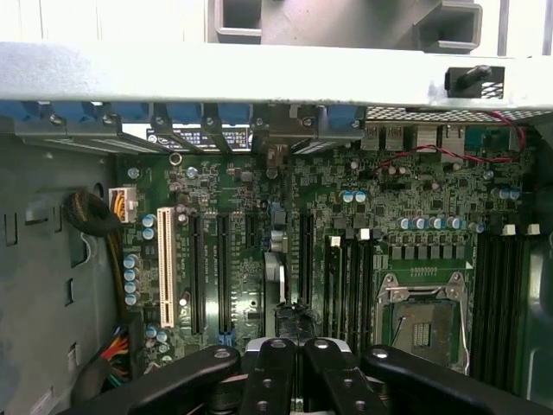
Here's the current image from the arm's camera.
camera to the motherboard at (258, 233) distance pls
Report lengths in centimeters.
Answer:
25.4 centimetres
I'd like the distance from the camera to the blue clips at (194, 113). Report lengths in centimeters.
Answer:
13.1 centimetres
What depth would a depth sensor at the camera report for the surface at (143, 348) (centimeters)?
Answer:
24.9 centimetres
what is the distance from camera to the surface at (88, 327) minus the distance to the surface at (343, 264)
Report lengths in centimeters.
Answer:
-4.5 centimetres
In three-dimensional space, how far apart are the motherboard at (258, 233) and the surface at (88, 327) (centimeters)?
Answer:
12.6 centimetres
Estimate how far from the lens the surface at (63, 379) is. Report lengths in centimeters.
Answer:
18.5 centimetres
